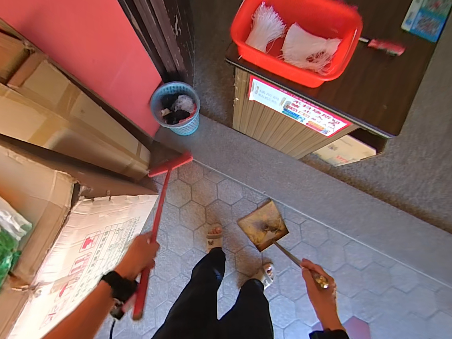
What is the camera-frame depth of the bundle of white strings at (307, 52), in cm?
58.8
